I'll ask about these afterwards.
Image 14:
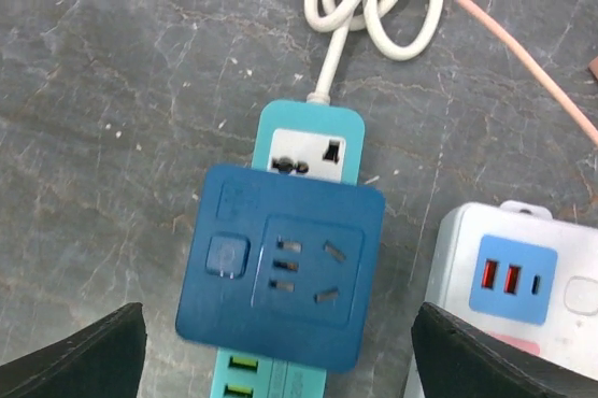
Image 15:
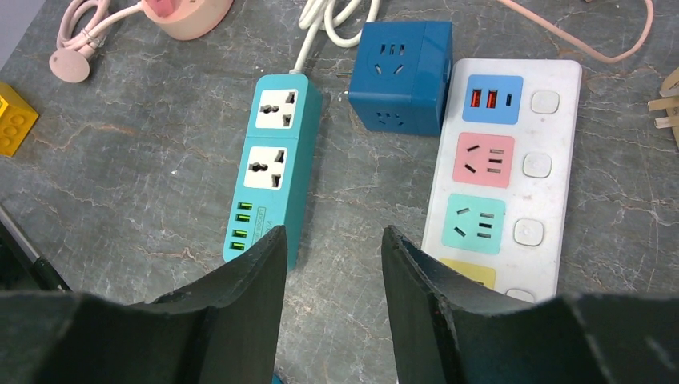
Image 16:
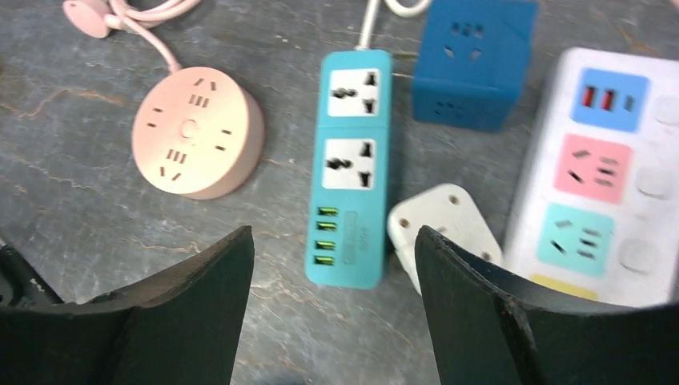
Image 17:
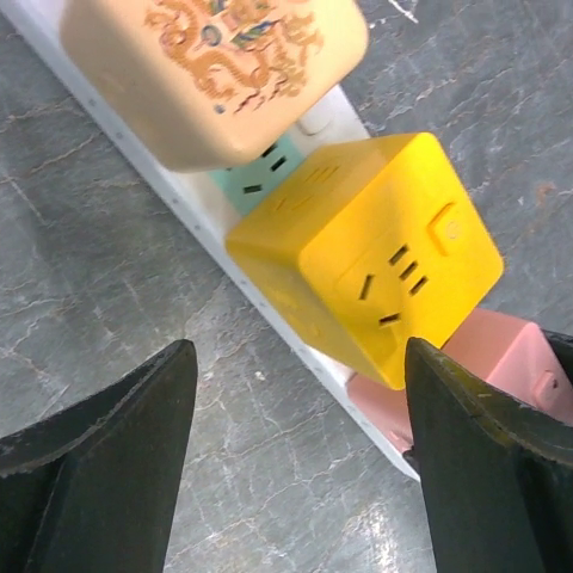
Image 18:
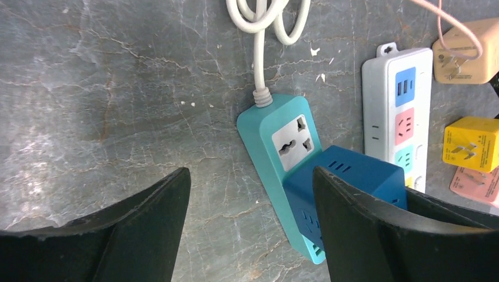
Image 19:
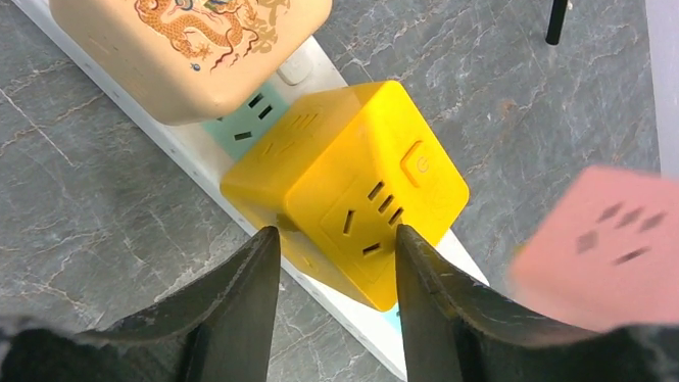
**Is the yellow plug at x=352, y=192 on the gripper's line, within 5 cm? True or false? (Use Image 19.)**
true

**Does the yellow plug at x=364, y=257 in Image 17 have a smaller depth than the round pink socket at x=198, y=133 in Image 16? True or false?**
true

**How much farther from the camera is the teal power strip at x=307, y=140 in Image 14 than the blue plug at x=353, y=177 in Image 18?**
4.3 cm

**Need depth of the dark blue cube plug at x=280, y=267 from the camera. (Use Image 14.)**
approximately 14.6 cm

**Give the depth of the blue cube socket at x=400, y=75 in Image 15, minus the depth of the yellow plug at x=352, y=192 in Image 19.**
8.1 cm

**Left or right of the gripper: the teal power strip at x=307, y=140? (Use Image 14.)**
right

